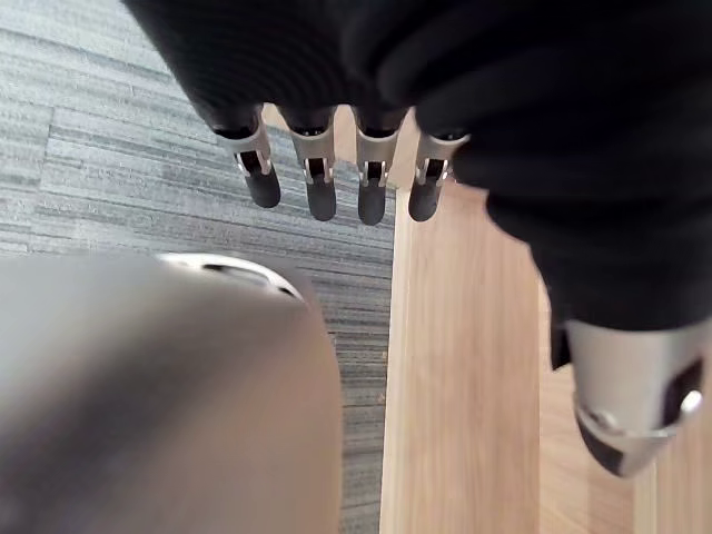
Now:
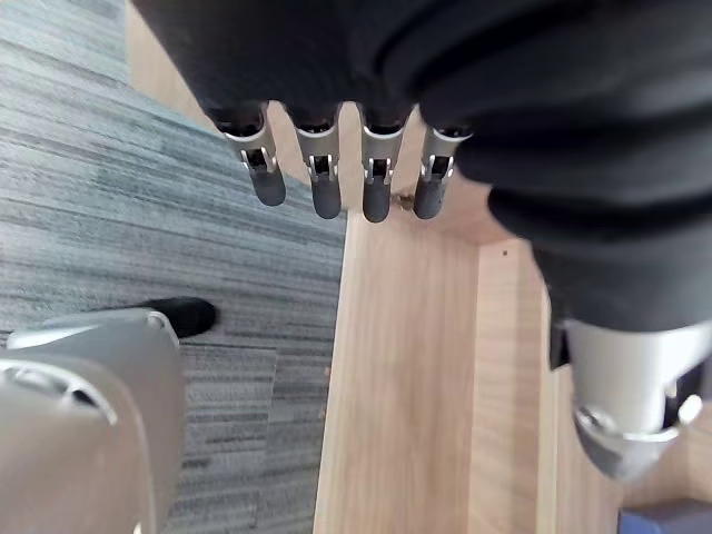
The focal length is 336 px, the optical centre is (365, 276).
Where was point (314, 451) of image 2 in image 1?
[377, 435]
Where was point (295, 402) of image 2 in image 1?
[355, 386]
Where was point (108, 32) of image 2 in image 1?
hidden
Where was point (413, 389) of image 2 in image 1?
[475, 374]
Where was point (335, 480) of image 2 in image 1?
[399, 464]
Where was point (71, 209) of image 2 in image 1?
[143, 205]
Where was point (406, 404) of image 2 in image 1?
[468, 388]
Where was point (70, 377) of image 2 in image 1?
moved
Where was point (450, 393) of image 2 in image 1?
[514, 377]
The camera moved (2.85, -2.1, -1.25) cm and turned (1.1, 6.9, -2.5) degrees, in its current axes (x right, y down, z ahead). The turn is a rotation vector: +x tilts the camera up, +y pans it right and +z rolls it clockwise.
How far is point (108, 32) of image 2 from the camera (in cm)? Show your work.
Match in image 1: hidden, so can't triangulate
Estimated depth ≈ 55.4 cm
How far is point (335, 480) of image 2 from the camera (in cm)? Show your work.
Match in image 1: (399, 464)
Lens distortion: small
Corrected for the turn = (399, 464) rotated by (-1.1, -6.9, 2.5) degrees = (350, 472)
Disparity in x = 350 - 335 = 15 px
Pixels from centre = 350 - 365 = -15 px
Depth = (focal length · move right - pixels from centre · move ahead) / disparity = (336 · 2.85 - (-15) · (-1.25)) / 15 = (957.6 - 18.75) / 15 = 938.85 / 15 = 62.6 cm
